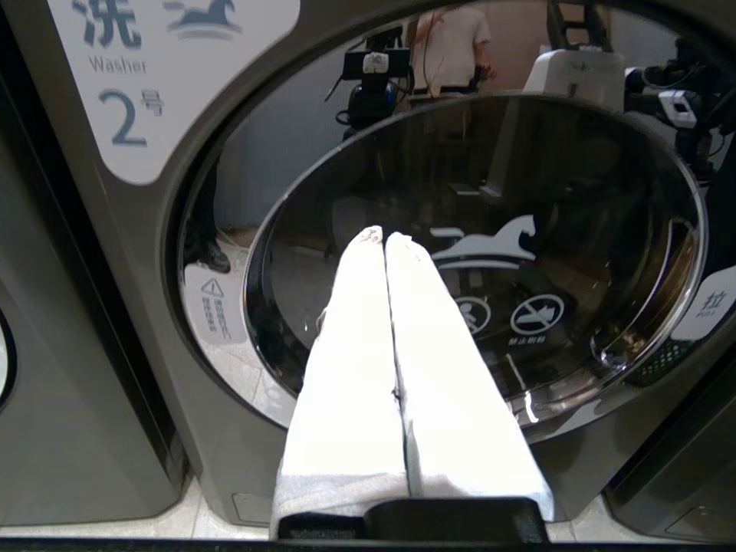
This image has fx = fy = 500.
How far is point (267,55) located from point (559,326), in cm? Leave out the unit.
38.1
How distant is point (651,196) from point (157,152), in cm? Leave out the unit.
38.1
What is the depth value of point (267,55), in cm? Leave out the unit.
30.4
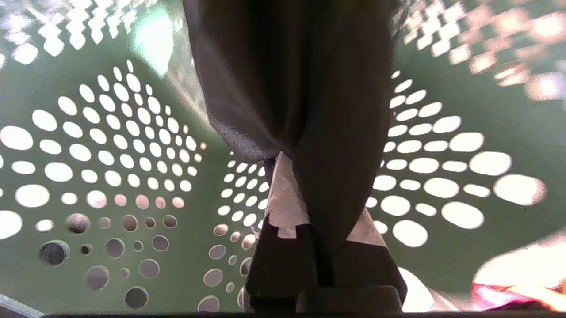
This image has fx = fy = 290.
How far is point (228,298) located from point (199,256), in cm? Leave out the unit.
6.3
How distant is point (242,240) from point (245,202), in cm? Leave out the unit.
5.3
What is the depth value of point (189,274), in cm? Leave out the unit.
29.0
